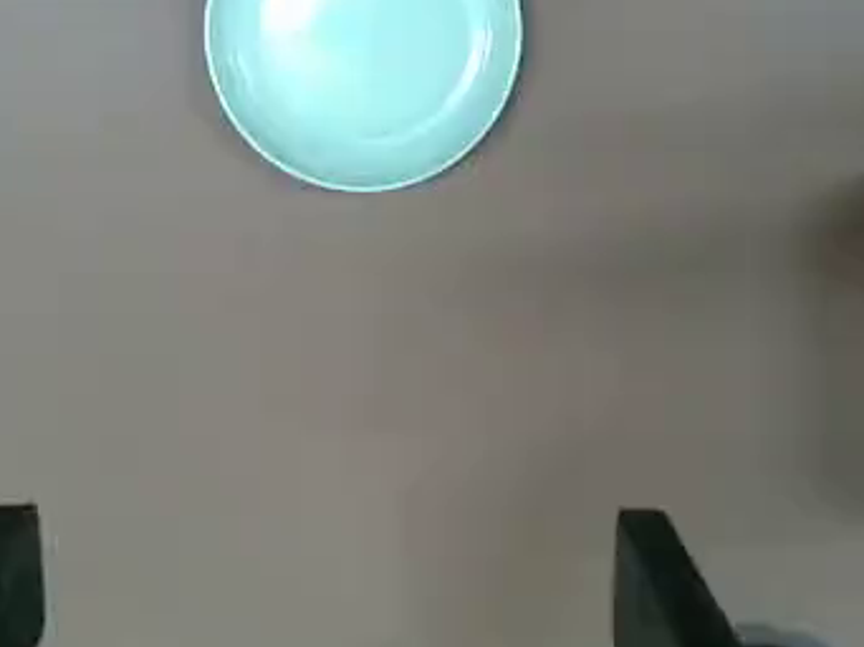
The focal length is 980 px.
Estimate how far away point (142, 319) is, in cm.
67.6
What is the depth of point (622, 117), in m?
0.65
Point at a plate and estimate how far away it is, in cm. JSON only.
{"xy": [362, 26], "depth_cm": 63.5}
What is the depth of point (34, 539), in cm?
13.9
